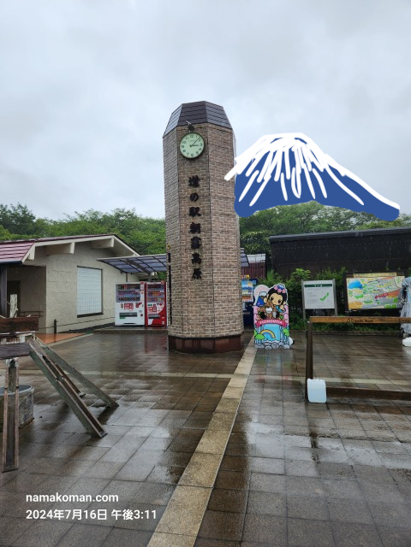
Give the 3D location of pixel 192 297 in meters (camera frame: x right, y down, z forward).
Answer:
(-0.38, 0.68, 9.48)

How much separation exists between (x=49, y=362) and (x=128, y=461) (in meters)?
1.96

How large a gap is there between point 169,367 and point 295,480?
509 cm

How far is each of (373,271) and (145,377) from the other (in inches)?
518

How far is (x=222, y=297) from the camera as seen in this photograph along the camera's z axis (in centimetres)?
949

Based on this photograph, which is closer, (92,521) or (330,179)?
(92,521)

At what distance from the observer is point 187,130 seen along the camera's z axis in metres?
9.66

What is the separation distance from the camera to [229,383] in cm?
643

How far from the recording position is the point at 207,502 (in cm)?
289

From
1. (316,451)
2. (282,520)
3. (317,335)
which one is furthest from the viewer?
(317,335)

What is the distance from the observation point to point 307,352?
5648mm

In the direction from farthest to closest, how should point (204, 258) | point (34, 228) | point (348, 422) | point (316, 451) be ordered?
1. point (34, 228)
2. point (204, 258)
3. point (348, 422)
4. point (316, 451)

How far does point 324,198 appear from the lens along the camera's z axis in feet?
16.6

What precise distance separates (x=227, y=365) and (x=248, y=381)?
1.44 m

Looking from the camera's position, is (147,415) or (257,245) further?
(257,245)

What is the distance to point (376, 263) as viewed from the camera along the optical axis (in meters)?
16.0

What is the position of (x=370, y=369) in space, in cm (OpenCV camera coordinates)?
(365, 213, 731)

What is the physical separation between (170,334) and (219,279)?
2304mm

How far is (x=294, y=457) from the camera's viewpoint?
359 cm

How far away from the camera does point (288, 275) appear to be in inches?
651

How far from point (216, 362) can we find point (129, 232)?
3167 cm

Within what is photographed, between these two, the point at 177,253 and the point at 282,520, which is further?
the point at 177,253

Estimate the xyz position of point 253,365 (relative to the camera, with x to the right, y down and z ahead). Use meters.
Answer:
(1.14, 2.21, 7.93)
